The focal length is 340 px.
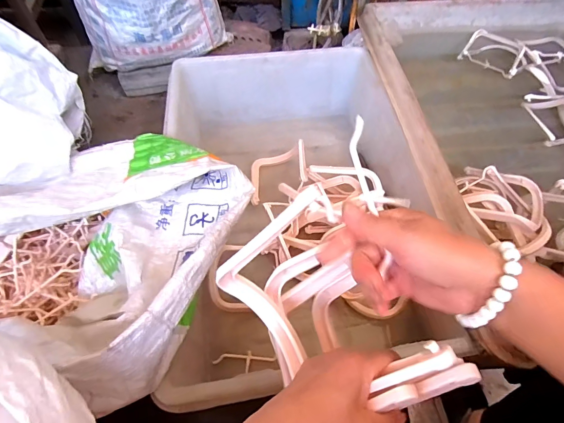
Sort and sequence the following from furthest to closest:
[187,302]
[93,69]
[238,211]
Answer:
[93,69]
[238,211]
[187,302]

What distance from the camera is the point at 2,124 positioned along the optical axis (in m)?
0.65

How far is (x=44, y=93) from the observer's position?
25.44 inches

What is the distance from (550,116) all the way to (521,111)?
0.337ft

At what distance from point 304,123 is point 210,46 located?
38.8cm

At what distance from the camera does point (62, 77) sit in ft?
2.27

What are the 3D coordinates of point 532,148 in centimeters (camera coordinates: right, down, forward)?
(69.7, -17.6, 91.4)

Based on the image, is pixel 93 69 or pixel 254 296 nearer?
pixel 254 296

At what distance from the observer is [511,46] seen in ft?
3.63

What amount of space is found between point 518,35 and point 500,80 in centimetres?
29.3

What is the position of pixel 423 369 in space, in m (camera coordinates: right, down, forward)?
(0.115, 0.128, 0.271)

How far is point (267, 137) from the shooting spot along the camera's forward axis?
1080mm

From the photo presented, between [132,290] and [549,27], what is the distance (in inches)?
58.86

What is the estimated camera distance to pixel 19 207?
0.55m

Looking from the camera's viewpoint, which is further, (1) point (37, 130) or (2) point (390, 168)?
(2) point (390, 168)

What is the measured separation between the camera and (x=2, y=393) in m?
0.31

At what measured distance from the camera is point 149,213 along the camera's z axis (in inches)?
25.02

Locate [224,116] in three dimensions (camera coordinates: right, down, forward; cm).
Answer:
(-17.4, -29.1, 105.2)

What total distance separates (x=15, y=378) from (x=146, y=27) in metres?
0.91

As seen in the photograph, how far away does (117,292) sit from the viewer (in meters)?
0.64

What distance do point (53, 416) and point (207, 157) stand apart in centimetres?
43.6

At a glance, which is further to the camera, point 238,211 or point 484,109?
point 484,109

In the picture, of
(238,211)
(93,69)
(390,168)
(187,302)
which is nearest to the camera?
(187,302)
